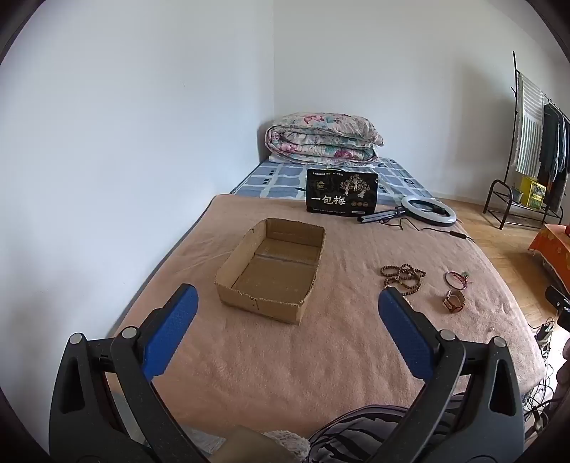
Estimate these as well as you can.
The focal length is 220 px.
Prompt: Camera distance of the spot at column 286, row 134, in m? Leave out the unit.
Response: 1.27

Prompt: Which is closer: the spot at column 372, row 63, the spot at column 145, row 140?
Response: spot at column 145, row 140

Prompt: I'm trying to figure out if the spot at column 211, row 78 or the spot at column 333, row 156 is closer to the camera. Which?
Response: spot at column 211, row 78

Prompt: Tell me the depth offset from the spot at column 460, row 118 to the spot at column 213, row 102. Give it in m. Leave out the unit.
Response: -0.66

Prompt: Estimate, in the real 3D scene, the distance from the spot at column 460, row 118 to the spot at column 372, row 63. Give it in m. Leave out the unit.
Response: 0.96

